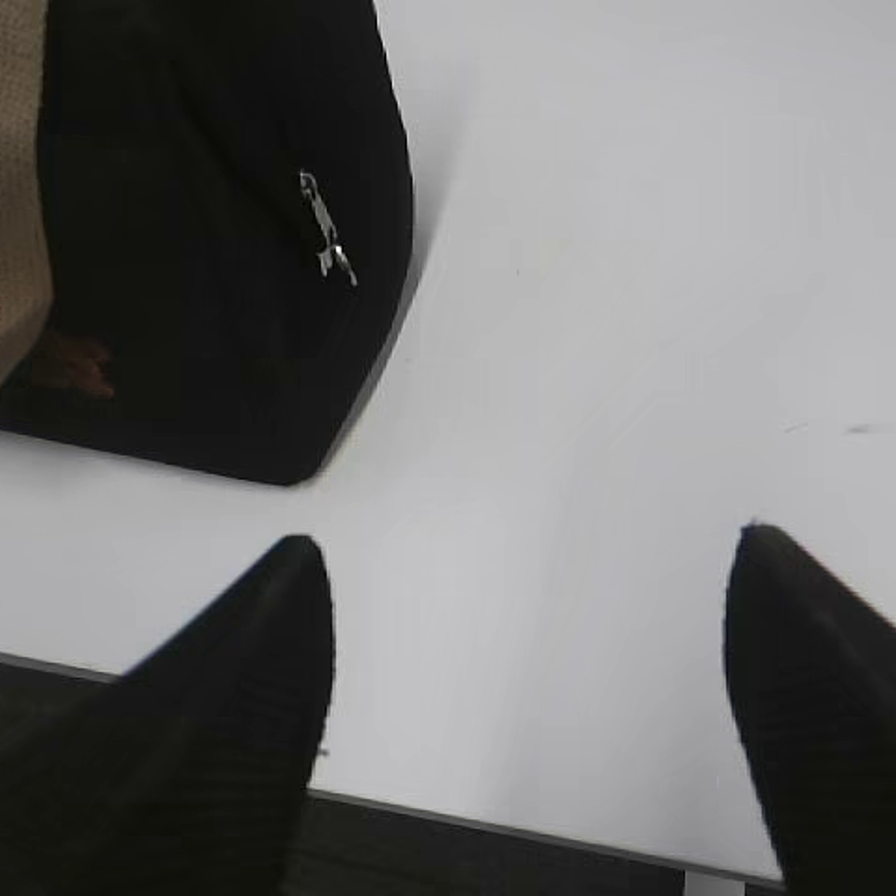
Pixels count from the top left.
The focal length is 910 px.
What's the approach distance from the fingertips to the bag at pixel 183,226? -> 0.183 m
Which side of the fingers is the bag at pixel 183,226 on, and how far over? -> left: 0.104 m
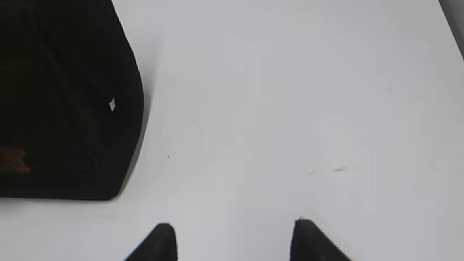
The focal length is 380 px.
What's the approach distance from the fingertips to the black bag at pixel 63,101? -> 0.197 m
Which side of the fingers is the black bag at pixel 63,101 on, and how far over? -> left: 0.129 m
